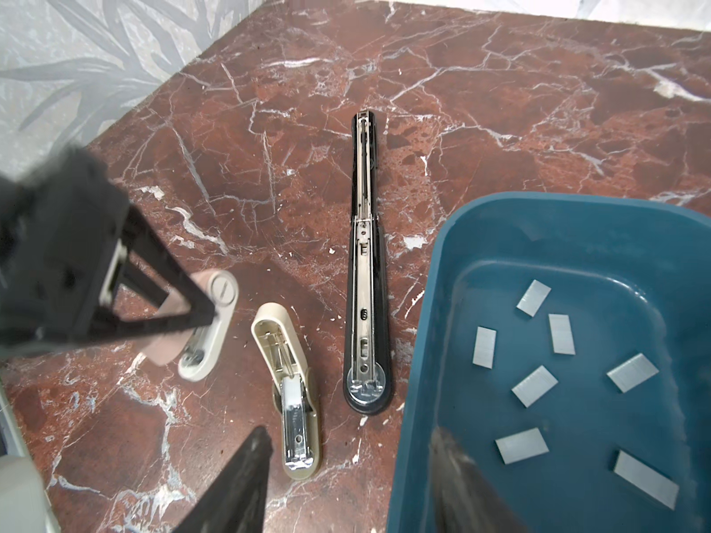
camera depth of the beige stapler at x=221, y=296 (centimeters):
20.2
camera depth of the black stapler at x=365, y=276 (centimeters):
23.9
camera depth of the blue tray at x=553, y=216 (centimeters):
20.6
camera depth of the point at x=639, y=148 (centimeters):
28.3
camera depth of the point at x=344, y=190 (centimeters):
32.5
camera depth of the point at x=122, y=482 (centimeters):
22.4
